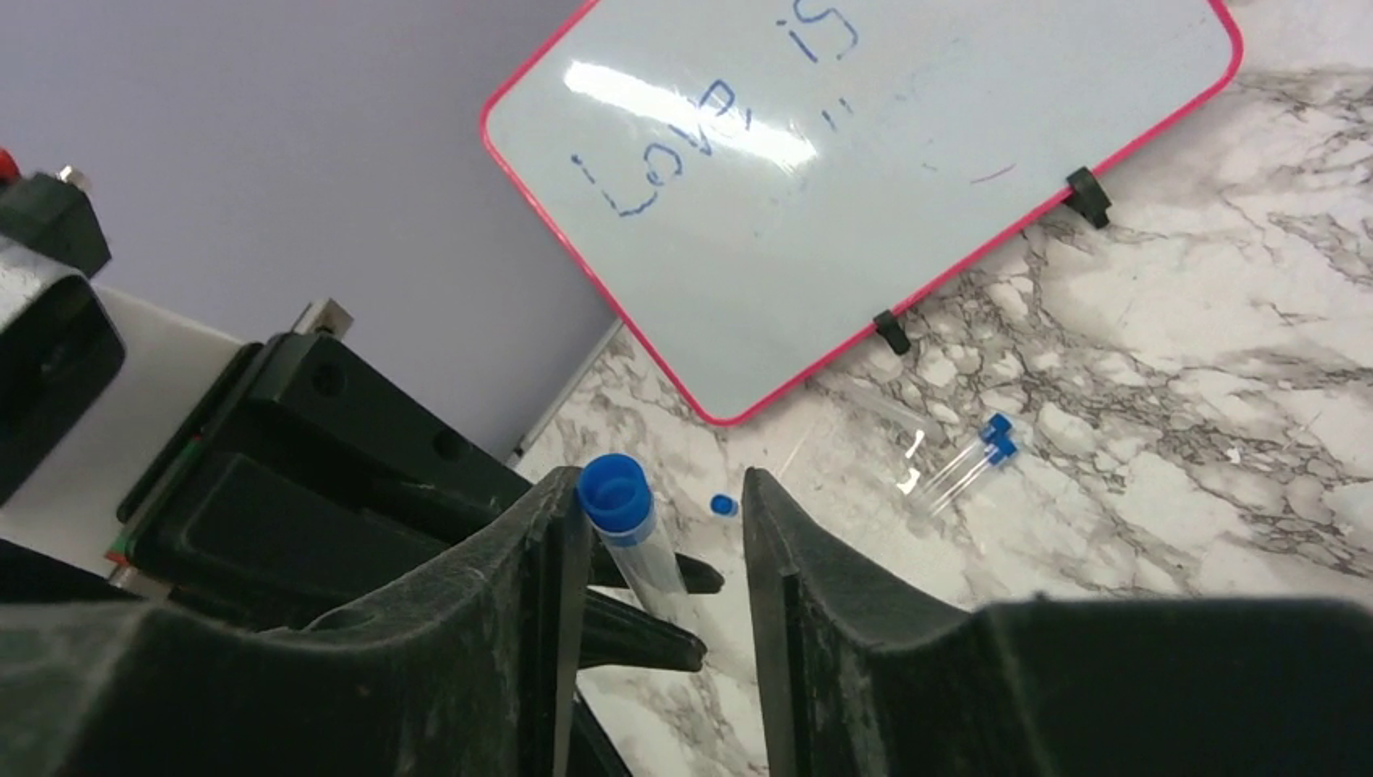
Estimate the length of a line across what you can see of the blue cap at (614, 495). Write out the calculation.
Actual size ≈ 1.4 cm
Opposite edges: (601, 457), (626, 531)
Apparent size = √((626 − 601)² + (531 − 457)²) = 78 px
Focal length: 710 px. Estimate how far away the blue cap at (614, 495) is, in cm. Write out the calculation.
Distance = focal length × actual size / apparent size = 710 × 1.4 / 78 = 12.7 cm
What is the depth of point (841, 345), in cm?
51.0
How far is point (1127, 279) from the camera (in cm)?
44.3
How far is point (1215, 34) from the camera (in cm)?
41.8
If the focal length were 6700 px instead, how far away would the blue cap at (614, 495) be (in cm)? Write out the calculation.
Distance = focal length × actual size / apparent size = 6700 × 1.4 / 78 = 120.3 cm
